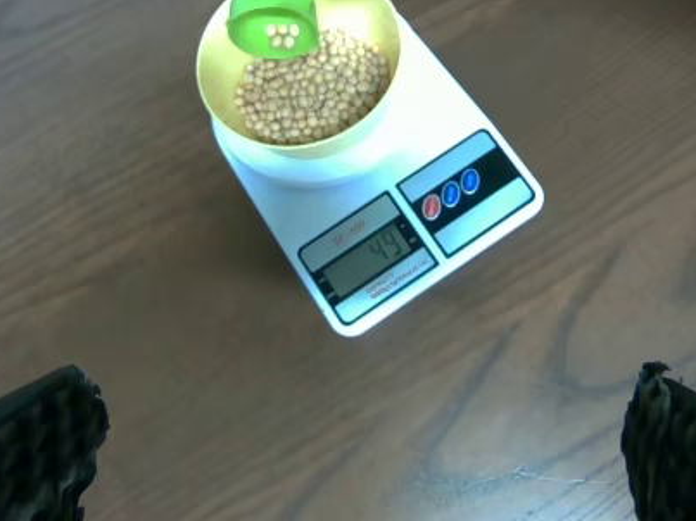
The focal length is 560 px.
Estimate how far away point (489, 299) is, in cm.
33.8
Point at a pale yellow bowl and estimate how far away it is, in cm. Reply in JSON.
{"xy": [354, 4], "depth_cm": 34.0}
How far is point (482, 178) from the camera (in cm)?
34.4
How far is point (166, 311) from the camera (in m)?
0.359
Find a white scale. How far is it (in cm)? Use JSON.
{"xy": [382, 228], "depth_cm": 34.0}
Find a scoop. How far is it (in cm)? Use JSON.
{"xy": [273, 0], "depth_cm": 26.1}
